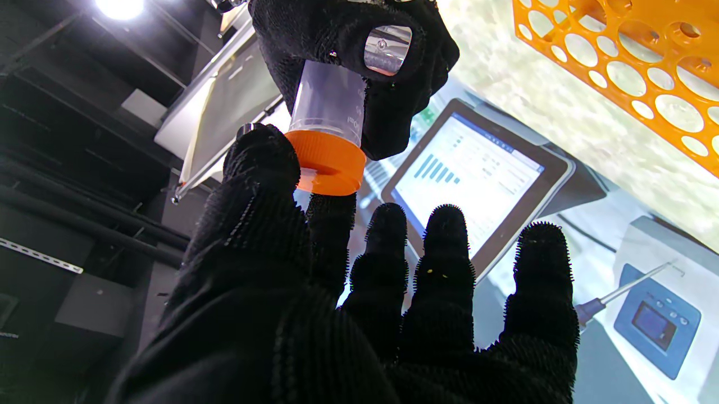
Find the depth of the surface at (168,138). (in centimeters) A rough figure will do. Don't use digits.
Three hundred twenty-three centimetres
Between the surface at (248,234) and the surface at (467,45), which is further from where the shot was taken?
The surface at (467,45)
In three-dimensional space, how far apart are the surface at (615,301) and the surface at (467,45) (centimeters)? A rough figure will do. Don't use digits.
Fifty centimetres
